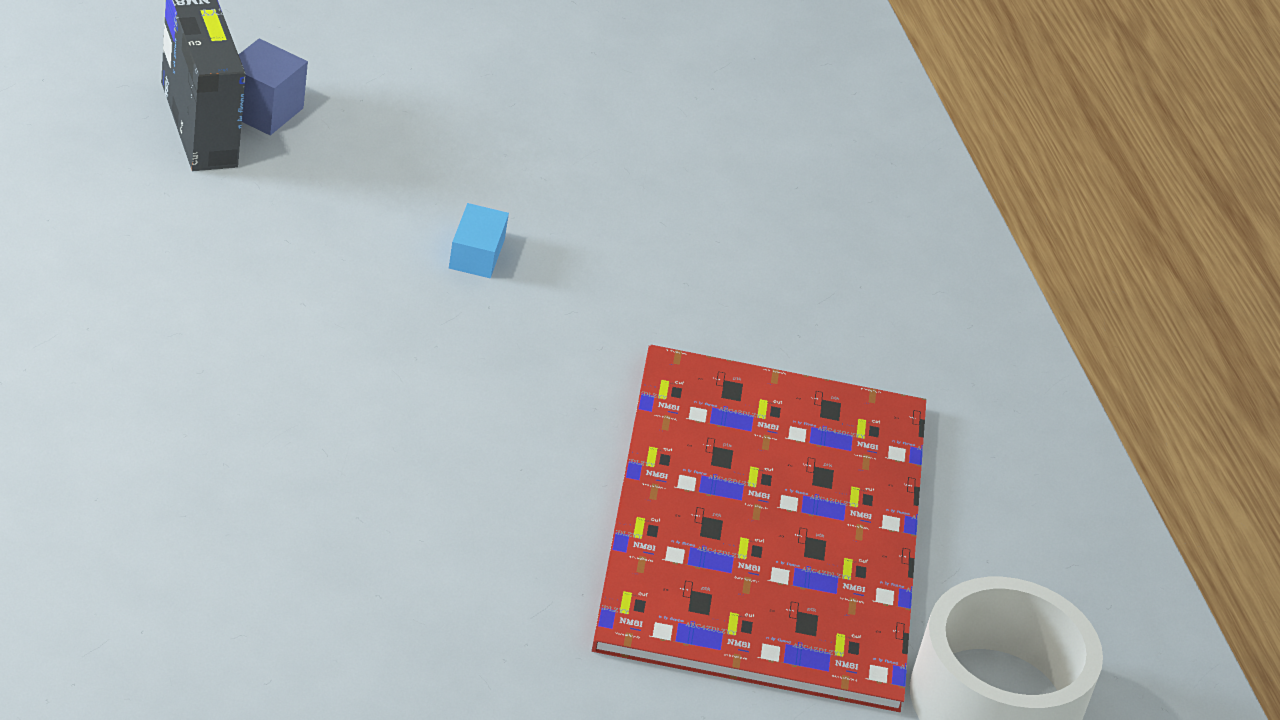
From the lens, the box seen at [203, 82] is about 1.78 meters away.
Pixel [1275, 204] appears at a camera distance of 3.13 meters.
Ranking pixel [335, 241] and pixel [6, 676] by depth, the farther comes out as pixel [335, 241].
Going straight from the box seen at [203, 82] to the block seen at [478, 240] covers 0.19 meters.
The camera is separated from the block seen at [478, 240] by 1.78 meters.
